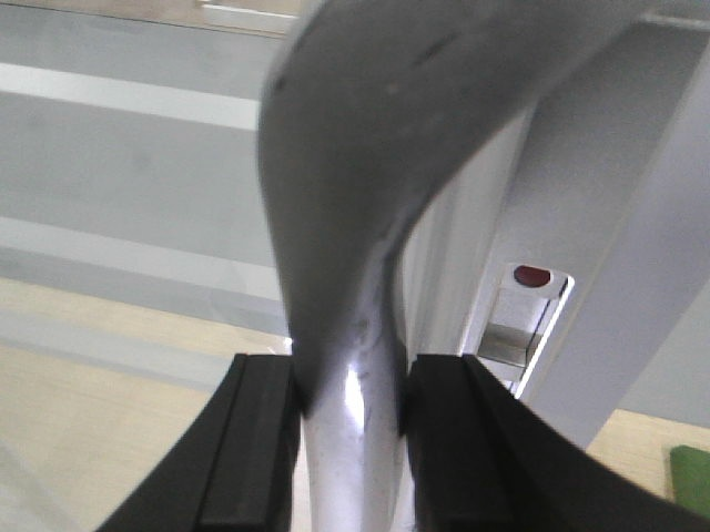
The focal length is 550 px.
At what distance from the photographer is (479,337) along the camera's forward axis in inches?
8.87

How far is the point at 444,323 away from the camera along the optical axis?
0.777 feet

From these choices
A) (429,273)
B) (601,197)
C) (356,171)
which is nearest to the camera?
(356,171)

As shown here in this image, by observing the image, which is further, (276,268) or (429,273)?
(429,273)

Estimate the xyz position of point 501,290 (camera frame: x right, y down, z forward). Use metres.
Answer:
(0.053, 0.016, 0.205)

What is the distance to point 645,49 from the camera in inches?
5.51

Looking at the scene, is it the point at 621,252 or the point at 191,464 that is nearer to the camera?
the point at 191,464

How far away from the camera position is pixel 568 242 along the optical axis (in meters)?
0.182

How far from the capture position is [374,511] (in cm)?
13.1

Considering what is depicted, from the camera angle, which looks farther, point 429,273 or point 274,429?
point 429,273

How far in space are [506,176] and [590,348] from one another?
0.254 feet

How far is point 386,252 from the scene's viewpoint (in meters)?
0.071

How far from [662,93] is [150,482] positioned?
0.480ft

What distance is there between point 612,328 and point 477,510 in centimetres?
14.8

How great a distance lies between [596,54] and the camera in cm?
14.5

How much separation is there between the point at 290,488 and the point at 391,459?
0.029 metres

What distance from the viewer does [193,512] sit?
0.222ft

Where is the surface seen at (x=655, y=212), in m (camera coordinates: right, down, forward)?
(0.085, -0.010, 0.159)

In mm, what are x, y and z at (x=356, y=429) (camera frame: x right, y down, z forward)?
(0, 33, 101)

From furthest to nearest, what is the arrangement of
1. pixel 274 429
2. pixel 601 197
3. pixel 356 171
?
pixel 601 197 → pixel 274 429 → pixel 356 171

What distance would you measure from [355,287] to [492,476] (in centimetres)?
3.1

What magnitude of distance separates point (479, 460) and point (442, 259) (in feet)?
0.466

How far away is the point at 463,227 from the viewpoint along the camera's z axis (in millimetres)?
193
